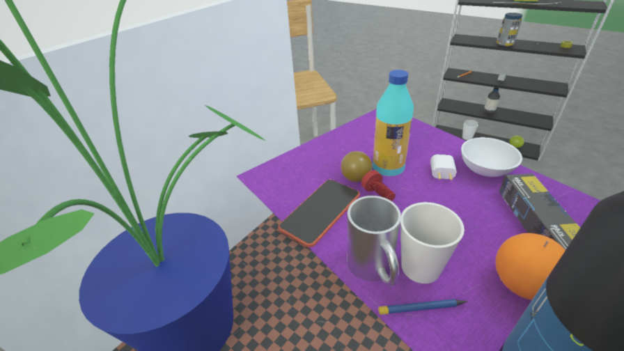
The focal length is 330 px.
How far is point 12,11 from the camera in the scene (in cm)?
21.5

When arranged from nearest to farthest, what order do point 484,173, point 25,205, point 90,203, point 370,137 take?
point 90,203, point 25,205, point 484,173, point 370,137

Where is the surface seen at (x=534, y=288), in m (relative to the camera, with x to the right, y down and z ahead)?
(0.256, 0.130, 0.385)

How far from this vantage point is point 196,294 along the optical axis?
31.0 centimetres

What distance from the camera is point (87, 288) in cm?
32.2

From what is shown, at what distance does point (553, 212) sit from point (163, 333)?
522mm

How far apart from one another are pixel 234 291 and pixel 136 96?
0.347 meters

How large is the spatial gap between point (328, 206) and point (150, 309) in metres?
0.320

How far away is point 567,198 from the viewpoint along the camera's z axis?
1.825ft

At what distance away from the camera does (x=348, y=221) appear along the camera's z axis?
16.51 inches

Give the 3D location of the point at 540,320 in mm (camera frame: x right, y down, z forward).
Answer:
(183, 116, 267)

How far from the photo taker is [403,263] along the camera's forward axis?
452 millimetres

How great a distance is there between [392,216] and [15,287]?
0.564 meters

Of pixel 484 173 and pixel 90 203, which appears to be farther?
pixel 484 173

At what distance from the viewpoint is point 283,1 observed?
71.4 centimetres

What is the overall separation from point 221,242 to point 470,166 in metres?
0.458

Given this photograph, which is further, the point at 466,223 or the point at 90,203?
the point at 466,223

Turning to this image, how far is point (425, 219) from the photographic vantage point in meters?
0.452

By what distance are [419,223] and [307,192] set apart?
0.217 metres

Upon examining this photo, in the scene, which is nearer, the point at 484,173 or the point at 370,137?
the point at 484,173

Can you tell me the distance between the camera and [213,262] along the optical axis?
1.106 feet

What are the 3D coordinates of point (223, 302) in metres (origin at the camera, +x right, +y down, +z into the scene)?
(-0.093, 0.134, 0.353)

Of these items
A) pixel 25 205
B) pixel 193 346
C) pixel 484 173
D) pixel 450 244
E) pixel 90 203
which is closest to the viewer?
pixel 90 203
